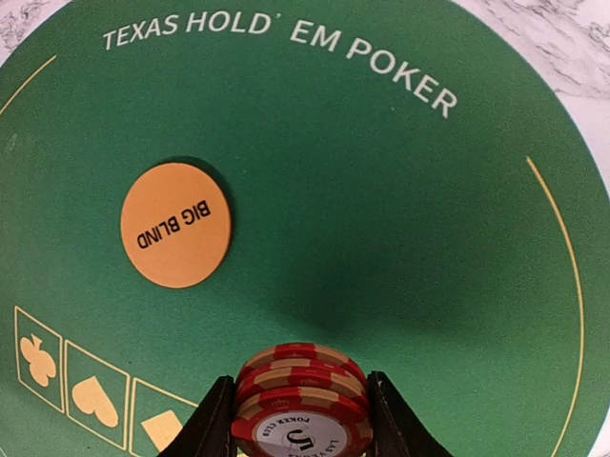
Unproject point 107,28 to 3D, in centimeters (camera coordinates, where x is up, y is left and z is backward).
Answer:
(10.0, 9.6, -12.5)

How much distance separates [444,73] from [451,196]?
0.05m

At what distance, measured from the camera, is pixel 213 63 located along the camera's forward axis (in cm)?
12.1

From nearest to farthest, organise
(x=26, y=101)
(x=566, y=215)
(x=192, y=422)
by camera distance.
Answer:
(x=192, y=422) < (x=566, y=215) < (x=26, y=101)

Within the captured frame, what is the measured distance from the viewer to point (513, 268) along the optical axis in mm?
113

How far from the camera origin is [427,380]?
118 mm

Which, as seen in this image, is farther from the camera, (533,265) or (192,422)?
(533,265)

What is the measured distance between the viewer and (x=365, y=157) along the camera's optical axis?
11.7 centimetres

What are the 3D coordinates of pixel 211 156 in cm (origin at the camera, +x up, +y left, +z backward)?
(2.7, 3.3, -12.2)

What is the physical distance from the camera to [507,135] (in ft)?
0.36

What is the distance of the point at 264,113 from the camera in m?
0.12

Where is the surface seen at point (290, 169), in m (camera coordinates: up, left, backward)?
(0.021, 0.003, -0.120)

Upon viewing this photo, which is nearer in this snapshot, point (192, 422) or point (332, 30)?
point (192, 422)

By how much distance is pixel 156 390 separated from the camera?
0.13 meters

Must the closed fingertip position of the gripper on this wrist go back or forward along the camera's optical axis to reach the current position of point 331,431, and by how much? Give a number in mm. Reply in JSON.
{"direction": "back", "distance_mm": 20}

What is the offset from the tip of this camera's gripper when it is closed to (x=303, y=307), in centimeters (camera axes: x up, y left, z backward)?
(2.1, -0.1, -2.8)

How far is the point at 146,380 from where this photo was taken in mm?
130

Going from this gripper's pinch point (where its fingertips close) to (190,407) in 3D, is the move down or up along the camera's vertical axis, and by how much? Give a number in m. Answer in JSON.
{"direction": "down", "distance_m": 0.031}

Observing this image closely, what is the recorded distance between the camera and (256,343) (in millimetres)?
124

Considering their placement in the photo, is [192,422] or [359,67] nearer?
[192,422]

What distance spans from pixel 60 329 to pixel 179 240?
9.2 centimetres

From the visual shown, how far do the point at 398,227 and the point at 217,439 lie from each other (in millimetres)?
92

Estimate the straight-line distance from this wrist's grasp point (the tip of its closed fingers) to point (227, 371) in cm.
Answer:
4.5

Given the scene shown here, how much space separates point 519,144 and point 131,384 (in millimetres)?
204

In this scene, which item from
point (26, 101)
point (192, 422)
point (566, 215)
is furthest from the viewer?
point (26, 101)

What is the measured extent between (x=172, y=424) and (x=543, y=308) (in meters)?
0.18

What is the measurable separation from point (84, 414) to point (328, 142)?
19.0cm
